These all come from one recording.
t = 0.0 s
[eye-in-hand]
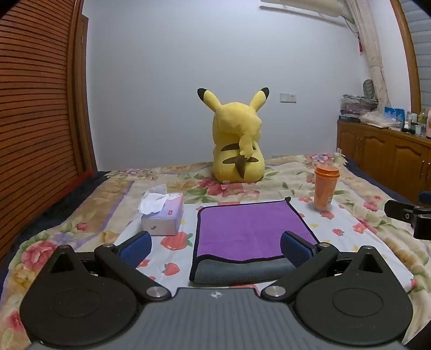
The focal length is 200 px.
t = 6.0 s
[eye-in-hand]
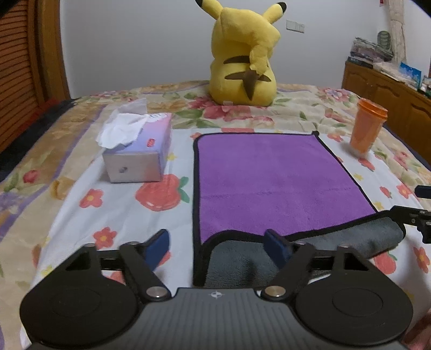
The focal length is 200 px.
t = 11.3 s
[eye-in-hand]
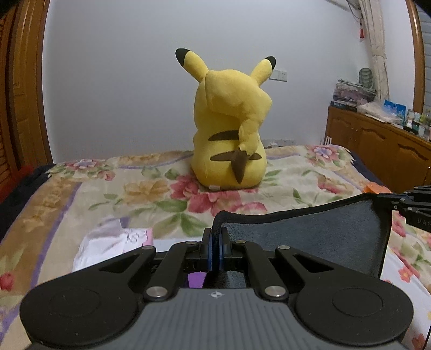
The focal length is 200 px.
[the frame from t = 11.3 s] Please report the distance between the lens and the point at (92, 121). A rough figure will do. ~127 centimeters
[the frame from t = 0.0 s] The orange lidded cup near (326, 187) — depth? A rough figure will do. ~53 centimeters
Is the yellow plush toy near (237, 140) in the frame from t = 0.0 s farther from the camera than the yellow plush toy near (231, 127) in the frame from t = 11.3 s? yes
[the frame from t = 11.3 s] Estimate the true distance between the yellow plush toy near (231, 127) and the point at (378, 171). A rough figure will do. ~131 centimeters
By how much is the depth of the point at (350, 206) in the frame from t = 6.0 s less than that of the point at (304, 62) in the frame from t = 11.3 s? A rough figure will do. 110 centimeters
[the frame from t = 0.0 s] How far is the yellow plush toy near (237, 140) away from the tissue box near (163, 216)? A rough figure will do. ~49 centimeters
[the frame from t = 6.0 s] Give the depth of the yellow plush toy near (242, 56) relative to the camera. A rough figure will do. ~53 centimeters
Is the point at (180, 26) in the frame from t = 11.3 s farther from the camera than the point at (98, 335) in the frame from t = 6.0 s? yes
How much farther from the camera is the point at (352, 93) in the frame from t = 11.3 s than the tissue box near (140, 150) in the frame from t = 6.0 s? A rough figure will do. 104 centimeters
